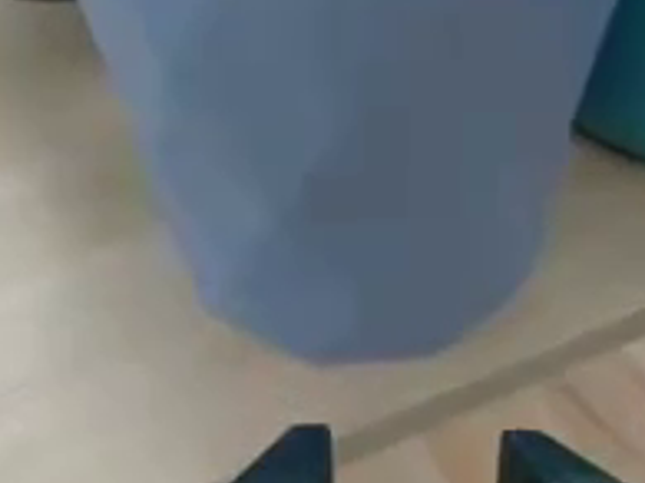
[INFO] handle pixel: not in the image
[INFO] pale blue mug position in the image: [355, 21]
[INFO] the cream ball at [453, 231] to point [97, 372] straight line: not in frame
